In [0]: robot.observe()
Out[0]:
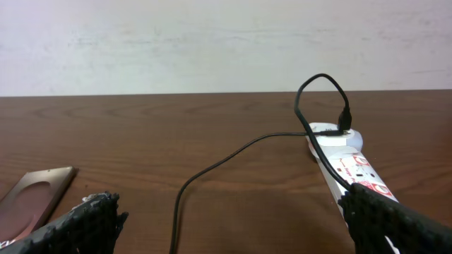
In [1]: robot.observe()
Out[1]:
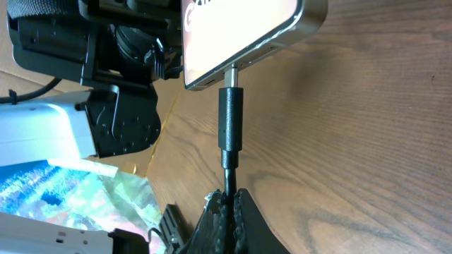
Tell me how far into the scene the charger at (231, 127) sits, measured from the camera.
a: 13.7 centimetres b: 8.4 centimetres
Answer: b
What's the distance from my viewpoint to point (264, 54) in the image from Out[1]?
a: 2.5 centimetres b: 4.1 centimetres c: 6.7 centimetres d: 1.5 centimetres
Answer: c
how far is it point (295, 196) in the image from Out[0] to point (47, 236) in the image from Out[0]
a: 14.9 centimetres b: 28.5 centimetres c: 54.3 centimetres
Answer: b
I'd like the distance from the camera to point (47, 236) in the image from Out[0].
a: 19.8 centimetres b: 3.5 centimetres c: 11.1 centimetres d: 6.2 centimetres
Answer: d
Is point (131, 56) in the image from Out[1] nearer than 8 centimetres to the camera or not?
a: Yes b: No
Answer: b
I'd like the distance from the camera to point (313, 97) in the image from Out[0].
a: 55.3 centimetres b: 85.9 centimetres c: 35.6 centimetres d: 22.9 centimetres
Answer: a
